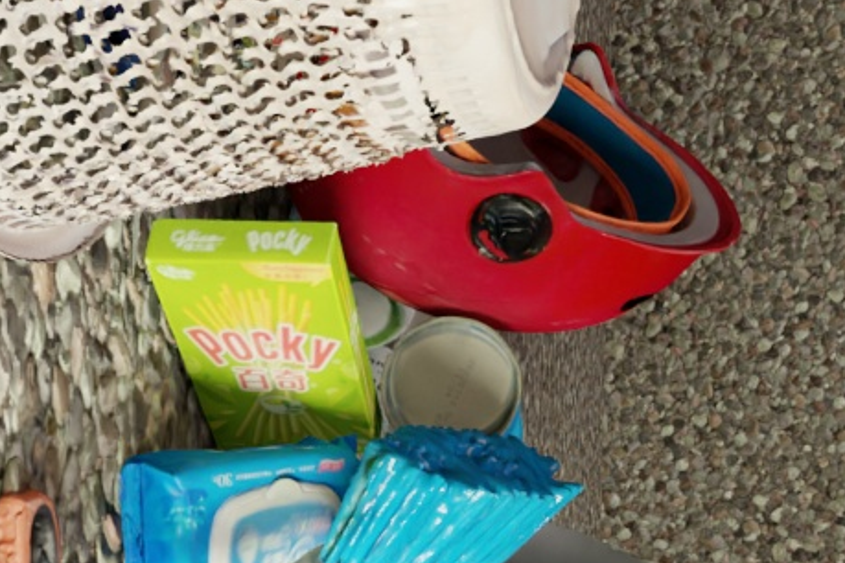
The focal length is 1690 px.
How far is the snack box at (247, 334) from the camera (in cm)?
79.3
